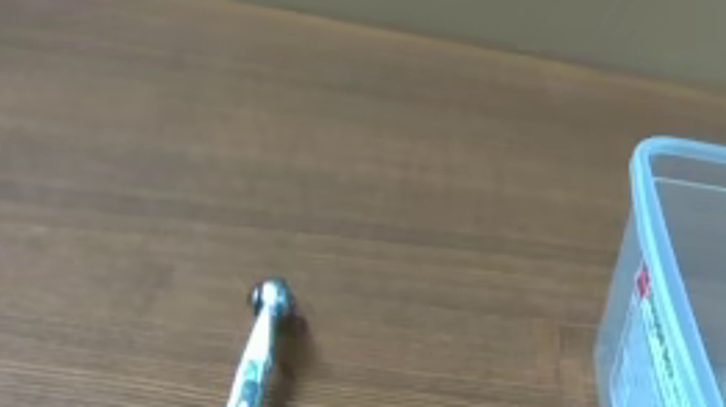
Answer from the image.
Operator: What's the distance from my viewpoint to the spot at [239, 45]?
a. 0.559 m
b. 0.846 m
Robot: a
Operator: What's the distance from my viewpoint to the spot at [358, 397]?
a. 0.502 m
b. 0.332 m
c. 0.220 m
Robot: b
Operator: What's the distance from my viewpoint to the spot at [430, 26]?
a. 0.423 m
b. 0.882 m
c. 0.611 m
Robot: c
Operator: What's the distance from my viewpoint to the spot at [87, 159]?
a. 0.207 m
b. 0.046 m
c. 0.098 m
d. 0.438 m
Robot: d
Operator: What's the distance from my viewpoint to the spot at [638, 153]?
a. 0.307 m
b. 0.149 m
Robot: a
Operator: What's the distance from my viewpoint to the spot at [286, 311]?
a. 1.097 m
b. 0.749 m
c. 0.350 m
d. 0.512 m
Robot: c
